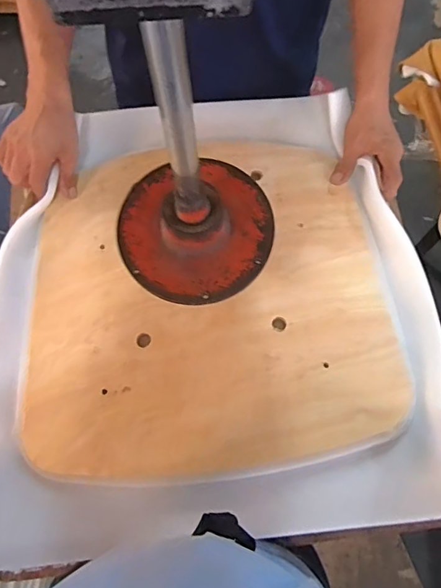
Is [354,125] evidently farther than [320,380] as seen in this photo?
Yes

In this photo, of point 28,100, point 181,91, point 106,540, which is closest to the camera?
point 181,91

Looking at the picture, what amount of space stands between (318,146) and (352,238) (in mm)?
155

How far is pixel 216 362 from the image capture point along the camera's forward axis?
1.839 ft

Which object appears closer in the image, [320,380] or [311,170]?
[320,380]

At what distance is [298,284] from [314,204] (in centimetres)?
12.2

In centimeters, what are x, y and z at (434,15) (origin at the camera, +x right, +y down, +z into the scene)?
(104.4, -135.5, 216.0)

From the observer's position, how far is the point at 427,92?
3.561 ft

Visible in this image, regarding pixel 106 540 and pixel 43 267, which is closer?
pixel 106 540

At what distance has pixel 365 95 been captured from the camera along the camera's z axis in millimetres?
619

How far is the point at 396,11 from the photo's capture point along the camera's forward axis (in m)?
0.612

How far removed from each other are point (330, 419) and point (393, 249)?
0.238m

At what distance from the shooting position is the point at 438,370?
1.832 ft

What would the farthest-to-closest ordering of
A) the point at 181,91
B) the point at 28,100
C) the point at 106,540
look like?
the point at 28,100 → the point at 106,540 → the point at 181,91

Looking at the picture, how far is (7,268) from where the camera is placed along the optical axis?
2.046 feet

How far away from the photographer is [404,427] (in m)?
0.556

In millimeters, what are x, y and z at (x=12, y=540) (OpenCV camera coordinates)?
(-230, 272, 531)

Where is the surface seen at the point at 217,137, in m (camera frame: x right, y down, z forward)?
(-0.003, -0.237, 0.689)

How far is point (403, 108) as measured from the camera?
48.02 inches

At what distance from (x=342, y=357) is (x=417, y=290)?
13.3 cm

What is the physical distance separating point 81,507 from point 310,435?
0.277 metres

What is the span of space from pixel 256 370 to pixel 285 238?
0.177 metres

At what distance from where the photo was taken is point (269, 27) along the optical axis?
1.912ft
